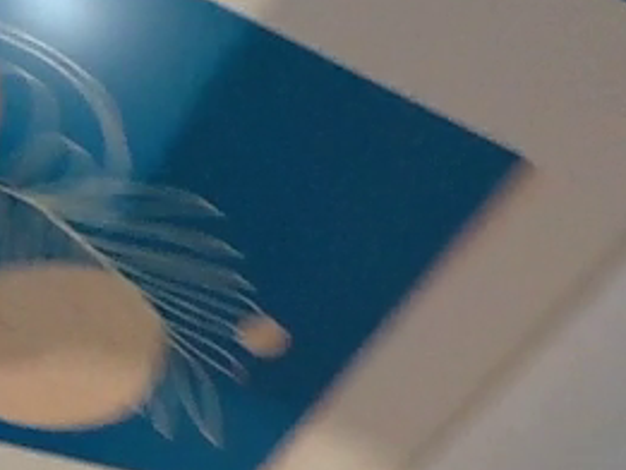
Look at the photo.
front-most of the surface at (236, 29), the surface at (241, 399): surface at (236, 29)
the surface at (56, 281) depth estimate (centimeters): 66.1
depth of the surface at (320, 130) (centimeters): 61.5
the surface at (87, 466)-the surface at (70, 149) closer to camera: surface at (70, 149)
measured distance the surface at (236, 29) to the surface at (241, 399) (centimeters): 32.6
